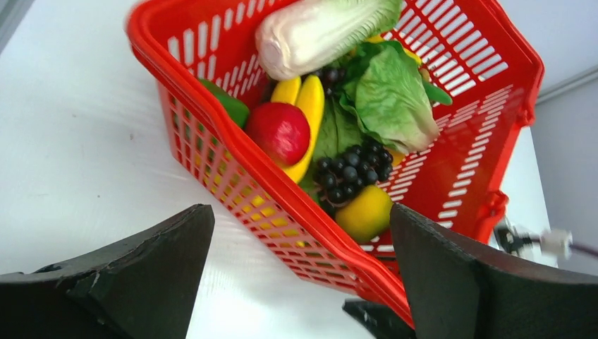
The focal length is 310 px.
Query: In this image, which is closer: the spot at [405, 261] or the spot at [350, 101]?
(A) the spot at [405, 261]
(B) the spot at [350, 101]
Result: (A)
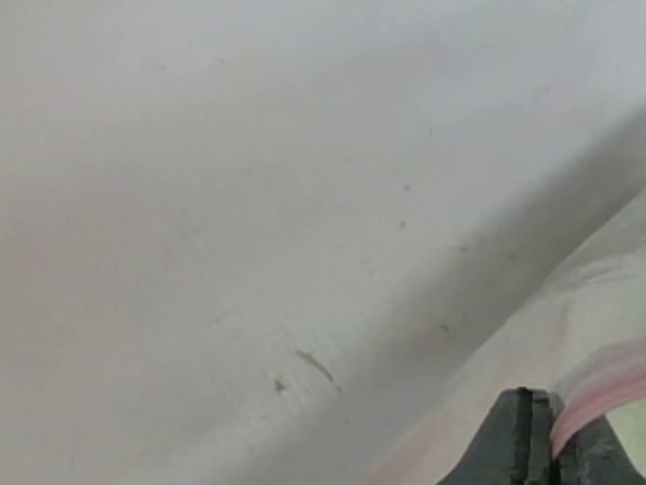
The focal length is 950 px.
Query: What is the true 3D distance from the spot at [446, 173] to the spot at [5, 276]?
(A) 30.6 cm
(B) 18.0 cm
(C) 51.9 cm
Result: (B)
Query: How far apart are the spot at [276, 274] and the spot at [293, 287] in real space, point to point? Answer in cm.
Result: 0.9 cm
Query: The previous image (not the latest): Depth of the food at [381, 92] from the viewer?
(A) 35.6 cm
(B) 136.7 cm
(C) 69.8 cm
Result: (A)
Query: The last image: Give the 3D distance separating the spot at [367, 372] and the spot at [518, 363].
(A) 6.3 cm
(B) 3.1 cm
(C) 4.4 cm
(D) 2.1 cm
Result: (A)
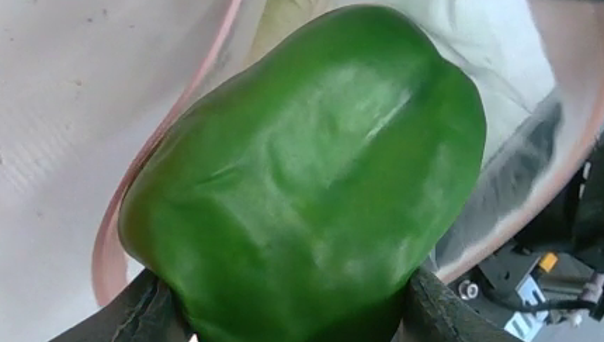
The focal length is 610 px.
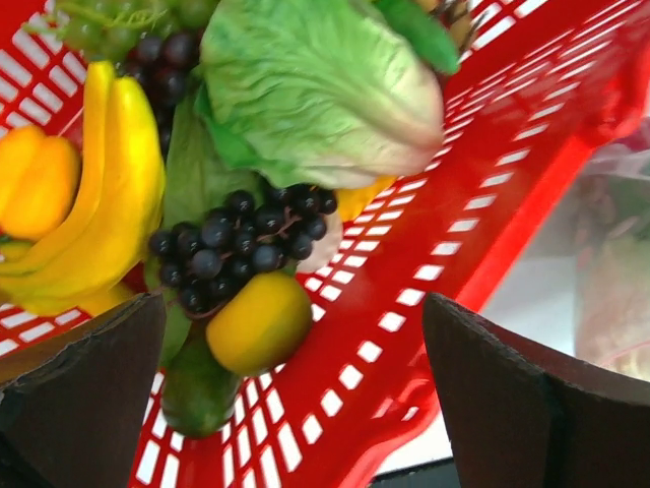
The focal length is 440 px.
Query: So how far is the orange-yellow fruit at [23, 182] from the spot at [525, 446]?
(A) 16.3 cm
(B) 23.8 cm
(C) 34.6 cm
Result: (C)
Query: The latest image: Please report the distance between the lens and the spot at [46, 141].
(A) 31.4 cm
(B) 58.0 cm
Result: (A)
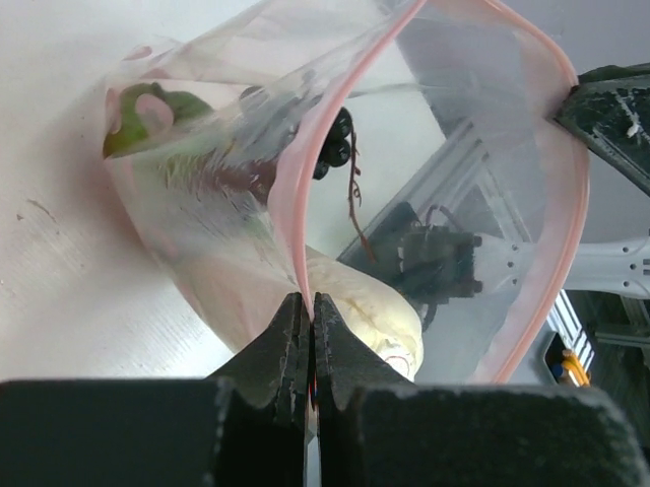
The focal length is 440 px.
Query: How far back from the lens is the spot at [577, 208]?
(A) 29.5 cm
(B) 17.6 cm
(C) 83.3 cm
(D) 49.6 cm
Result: (B)
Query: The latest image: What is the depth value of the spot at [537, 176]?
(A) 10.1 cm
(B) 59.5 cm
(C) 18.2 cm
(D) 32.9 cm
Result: (C)
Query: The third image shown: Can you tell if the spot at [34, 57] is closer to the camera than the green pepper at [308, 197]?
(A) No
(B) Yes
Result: (A)
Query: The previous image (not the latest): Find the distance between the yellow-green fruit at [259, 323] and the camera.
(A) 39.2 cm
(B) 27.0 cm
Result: (B)
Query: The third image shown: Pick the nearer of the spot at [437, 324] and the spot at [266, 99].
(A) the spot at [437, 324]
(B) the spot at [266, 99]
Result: (A)
